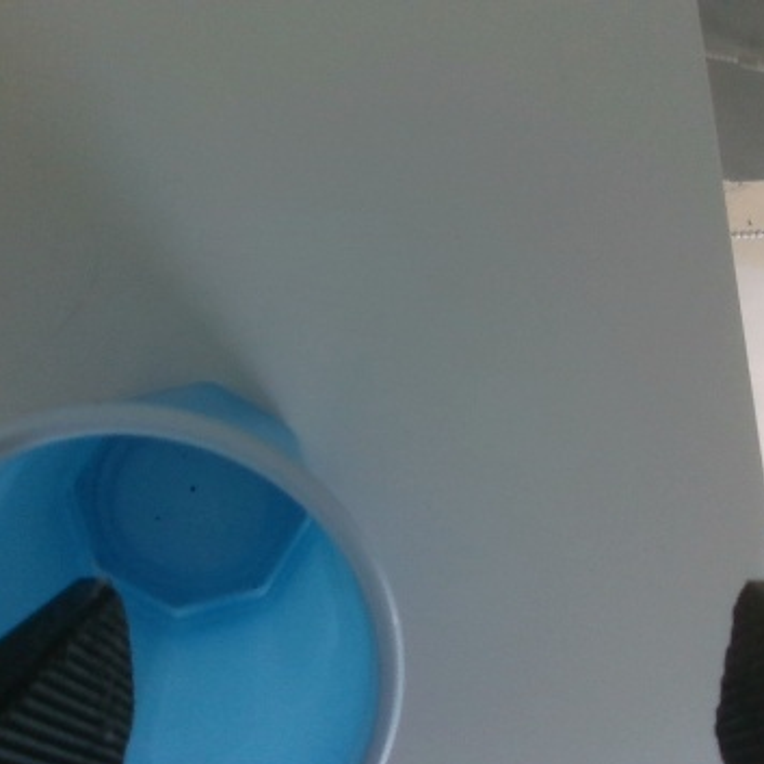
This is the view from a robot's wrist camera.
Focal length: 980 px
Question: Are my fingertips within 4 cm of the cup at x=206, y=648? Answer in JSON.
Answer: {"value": false}

